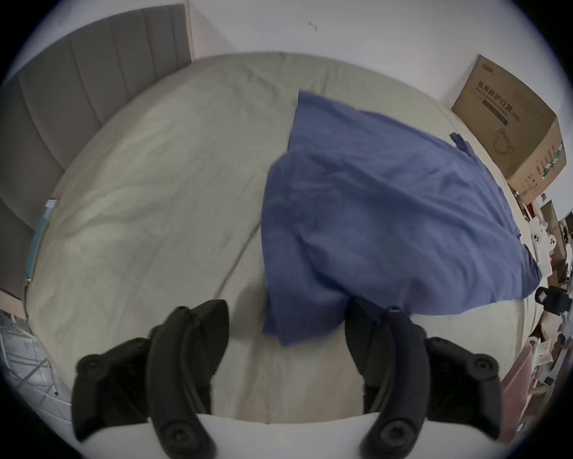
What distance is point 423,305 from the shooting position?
13.1 cm

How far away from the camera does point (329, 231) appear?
0.164m

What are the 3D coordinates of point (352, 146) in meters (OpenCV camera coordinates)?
(0.085, -0.106, 0.204)

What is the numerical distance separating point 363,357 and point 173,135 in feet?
1.036

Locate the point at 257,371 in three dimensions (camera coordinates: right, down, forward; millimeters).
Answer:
(-19, 96, 96)

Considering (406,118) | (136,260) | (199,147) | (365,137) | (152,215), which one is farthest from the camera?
(406,118)

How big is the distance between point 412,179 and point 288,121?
0.631ft

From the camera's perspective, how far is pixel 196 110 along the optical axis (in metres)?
0.233

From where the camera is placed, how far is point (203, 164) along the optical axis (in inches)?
6.83

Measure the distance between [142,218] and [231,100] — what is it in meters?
0.246

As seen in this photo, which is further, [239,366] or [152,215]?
[152,215]

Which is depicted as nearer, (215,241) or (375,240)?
(215,241)

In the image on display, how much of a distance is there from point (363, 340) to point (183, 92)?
1.652 feet

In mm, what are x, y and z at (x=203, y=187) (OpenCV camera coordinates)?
(-81, -40, 159)

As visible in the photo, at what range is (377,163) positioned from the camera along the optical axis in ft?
0.625

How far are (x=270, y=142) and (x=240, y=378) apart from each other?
0.760 ft

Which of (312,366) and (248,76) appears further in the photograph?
(248,76)

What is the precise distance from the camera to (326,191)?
0.168 meters

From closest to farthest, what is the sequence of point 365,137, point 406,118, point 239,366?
point 239,366, point 365,137, point 406,118

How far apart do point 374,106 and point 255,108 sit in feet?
0.847

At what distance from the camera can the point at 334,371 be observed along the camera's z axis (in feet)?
0.320

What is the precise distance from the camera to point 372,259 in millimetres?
154

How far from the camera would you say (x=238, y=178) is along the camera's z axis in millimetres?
167
